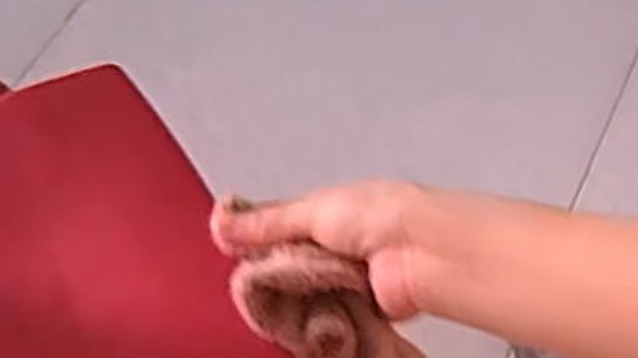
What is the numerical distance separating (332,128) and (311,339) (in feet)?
1.45

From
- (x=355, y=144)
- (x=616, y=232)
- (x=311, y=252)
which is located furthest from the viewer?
(x=355, y=144)

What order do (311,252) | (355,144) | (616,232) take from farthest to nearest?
(355,144) → (311,252) → (616,232)

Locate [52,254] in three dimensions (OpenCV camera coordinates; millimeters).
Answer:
(-141, 41, 507)

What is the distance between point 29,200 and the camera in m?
0.52

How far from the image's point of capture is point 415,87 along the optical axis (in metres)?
0.91

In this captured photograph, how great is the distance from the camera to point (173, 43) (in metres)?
0.92

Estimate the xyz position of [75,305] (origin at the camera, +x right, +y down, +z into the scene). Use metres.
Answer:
(-0.127, 0.067, 0.495)

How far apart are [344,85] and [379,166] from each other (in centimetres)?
9.0

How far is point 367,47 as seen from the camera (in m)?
0.93

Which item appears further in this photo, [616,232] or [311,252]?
[311,252]

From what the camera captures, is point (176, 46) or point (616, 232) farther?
point (176, 46)

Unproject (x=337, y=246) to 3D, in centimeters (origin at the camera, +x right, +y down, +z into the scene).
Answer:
(0.9, 3.4, 46.7)

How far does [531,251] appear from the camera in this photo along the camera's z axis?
0.41m

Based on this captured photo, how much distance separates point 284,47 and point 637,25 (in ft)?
1.16

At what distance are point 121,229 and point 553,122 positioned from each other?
1.647ft

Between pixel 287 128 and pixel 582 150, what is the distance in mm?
277

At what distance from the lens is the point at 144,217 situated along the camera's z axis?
523 mm

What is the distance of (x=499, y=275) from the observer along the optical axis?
1.347ft

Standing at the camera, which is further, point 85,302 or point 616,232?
point 85,302

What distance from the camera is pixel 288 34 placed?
93.7 cm

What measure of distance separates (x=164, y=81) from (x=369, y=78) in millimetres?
192

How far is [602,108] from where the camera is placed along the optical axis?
35.15 inches
